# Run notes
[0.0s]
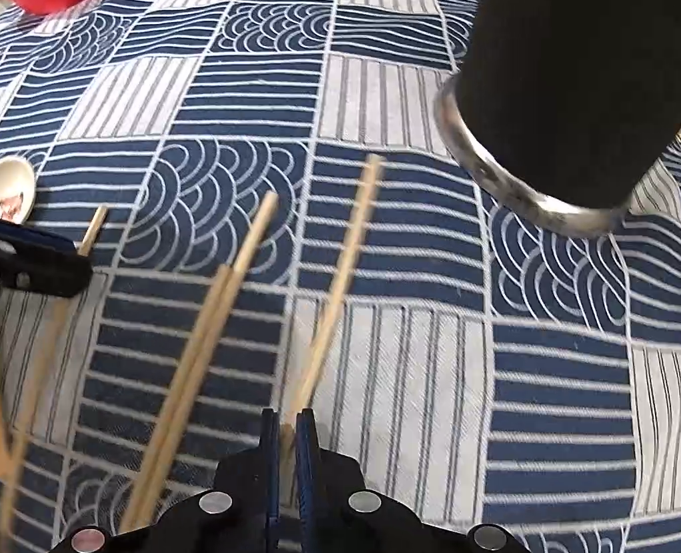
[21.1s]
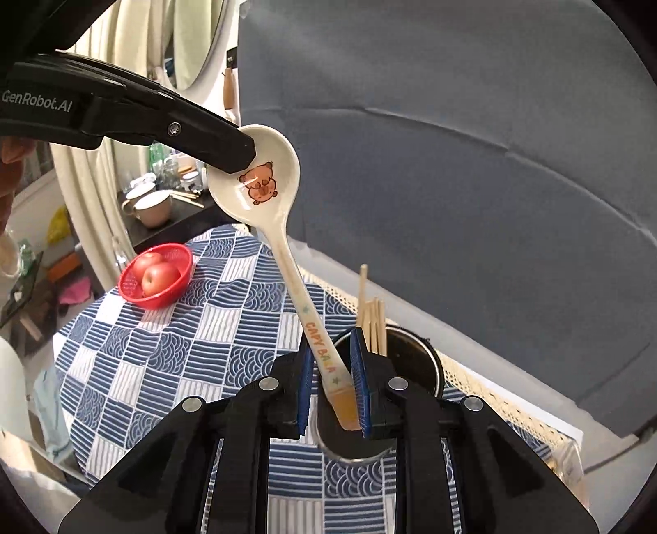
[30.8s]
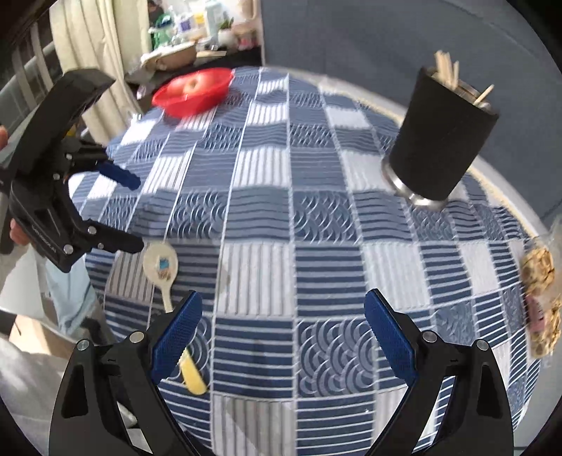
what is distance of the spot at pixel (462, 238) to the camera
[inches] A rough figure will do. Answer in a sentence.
It's roughly 9 inches from the lens.
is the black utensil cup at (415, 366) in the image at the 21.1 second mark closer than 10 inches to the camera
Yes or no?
Yes
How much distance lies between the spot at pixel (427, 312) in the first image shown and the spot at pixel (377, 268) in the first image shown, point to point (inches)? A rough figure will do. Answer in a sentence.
They're about 1 inch apart.
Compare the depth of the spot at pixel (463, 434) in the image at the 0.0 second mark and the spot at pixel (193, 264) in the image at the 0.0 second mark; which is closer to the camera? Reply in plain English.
The spot at pixel (463, 434) in the image at the 0.0 second mark, by the look of it.
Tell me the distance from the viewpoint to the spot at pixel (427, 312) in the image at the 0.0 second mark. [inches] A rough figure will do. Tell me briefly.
6 inches, roughly.
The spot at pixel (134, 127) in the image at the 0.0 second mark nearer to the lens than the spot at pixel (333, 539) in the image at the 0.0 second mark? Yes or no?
No
